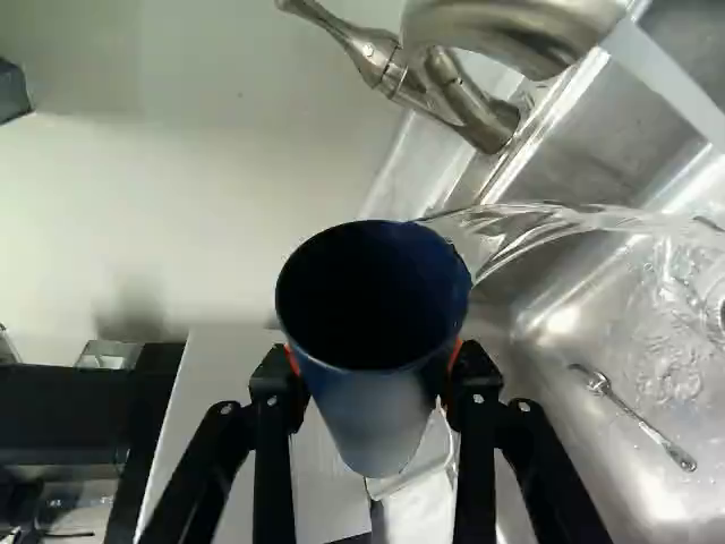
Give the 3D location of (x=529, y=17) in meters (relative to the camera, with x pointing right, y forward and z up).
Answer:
(0.057, 0.095, 0.096)

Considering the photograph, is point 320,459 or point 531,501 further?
point 320,459

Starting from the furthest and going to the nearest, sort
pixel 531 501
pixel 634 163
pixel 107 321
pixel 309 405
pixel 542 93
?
pixel 107 321 → pixel 309 405 → pixel 634 163 → pixel 542 93 → pixel 531 501

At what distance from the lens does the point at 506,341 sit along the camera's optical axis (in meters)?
0.454

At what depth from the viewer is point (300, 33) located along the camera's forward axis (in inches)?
12.00

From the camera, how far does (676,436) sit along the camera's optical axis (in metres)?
0.299

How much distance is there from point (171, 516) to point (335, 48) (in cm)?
42.7

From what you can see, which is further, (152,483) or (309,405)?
(309,405)

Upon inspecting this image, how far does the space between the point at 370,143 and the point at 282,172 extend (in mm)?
140

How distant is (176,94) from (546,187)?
0.460m

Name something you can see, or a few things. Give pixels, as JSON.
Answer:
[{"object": "spoon", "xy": [679, 456]}, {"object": "dark blue cup", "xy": [374, 425]}]

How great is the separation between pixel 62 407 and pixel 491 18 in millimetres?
601

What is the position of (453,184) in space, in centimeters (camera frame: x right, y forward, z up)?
(12.2, 40.3, 14.7)

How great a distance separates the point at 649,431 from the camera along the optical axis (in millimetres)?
320

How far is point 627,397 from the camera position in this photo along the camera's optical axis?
346mm

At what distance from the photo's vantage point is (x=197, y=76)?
1.026 ft

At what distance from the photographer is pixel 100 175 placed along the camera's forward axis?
1.185 ft

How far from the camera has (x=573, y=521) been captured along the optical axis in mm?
78
